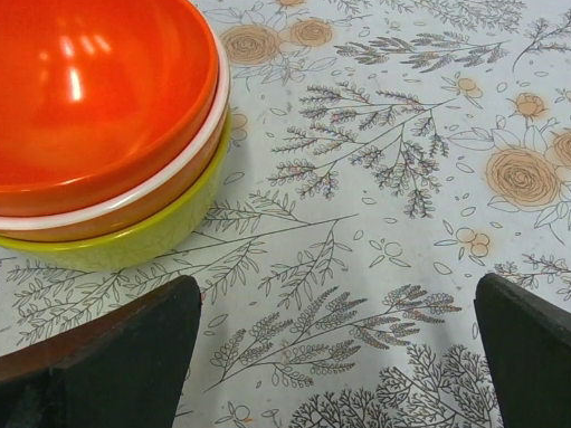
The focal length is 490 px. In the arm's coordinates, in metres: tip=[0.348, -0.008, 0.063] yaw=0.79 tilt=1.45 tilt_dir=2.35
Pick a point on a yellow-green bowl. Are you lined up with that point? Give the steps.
Yellow-green bowl: at (125, 248)
Going straight down, the gripper lands at: (330, 351)
Error right in the picture ≈ -0.076 m
Error up in the picture ≈ 0.024 m
Picture right, in the arm's axes = (cos(yaw), sin(yaw)) = (cos(0.79), sin(0.79)) = (0.704, 0.710)
Picture up, in the arm's axes = (-sin(yaw), cos(yaw)) = (-0.710, 0.704)
Move = error right * picture right + error up * picture up = -0.076 * (0.704, 0.710) + 0.024 * (-0.710, 0.704) = (-0.071, -0.037) m
New position = tip + move = (0.348, -0.008) + (-0.071, -0.037) = (0.277, -0.045) m
Distance to move = sqrt((-0.071)^2 + (-0.037)^2) = 0.080 m
Lined up (within 0.02 m)? 0.080 >= 0.02, so no
